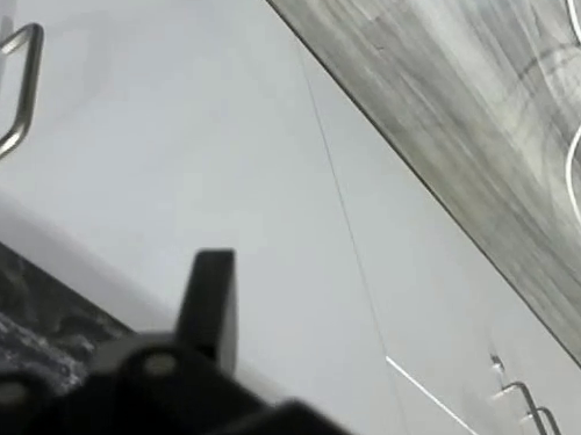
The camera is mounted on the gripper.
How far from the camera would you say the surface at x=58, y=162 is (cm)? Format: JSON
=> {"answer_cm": 46.3}
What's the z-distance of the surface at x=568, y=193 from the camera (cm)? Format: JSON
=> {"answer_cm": 157.8}
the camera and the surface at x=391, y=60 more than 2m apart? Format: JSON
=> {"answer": false}
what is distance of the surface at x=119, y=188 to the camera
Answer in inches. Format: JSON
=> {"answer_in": 19.9}
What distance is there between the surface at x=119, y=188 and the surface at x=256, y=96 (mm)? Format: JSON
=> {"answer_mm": 358}
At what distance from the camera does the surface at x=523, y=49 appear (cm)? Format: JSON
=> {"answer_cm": 133.7}
